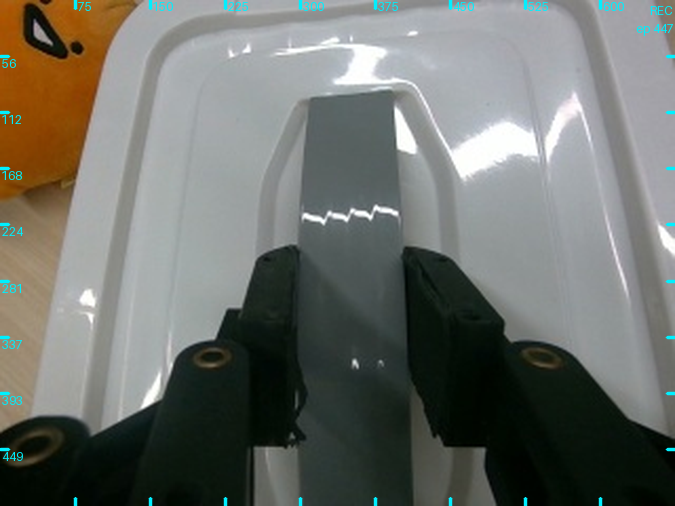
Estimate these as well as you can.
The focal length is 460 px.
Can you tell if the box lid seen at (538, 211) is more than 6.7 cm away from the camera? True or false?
true
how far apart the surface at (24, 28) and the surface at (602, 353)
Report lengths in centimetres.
28.8
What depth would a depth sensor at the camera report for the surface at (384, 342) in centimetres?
9.9
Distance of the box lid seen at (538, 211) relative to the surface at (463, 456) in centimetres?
7.9
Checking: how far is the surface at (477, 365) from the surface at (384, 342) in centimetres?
2.6
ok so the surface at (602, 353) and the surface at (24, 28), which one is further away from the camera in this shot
surface at (24, 28)
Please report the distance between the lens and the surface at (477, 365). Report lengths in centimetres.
7.7
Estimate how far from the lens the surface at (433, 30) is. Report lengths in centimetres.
18.2
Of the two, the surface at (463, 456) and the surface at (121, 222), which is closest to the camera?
surface at (463, 456)
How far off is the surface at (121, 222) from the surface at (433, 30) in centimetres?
14.2
